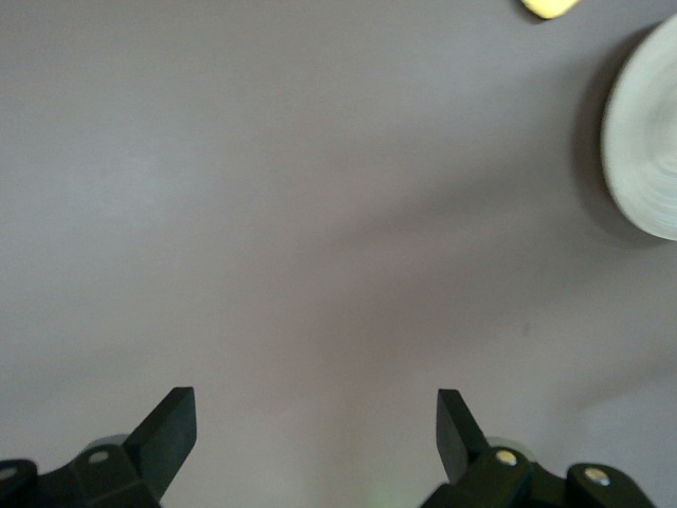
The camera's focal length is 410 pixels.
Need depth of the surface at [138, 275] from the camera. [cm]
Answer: 50.5
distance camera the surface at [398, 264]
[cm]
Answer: 55.1
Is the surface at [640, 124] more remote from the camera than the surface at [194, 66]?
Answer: Yes
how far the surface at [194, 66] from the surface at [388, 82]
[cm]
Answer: 22.7
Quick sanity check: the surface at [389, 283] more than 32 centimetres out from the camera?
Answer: Yes
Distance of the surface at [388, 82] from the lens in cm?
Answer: 49.6
